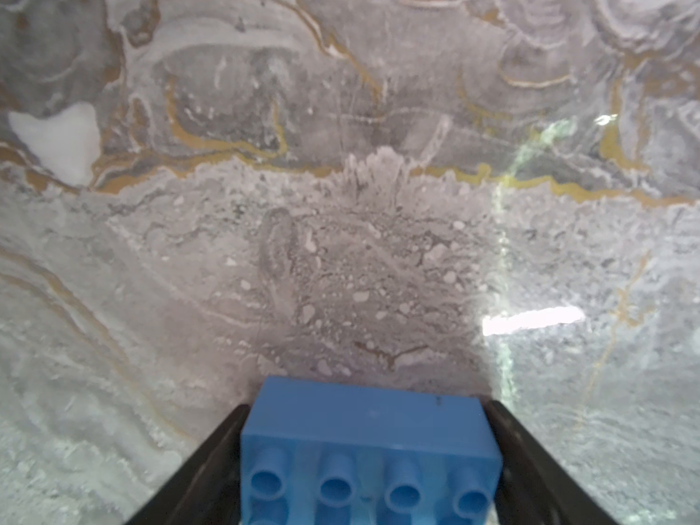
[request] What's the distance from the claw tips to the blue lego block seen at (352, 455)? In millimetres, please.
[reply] The fingertips are 21 mm from the blue lego block seen at (352, 455).
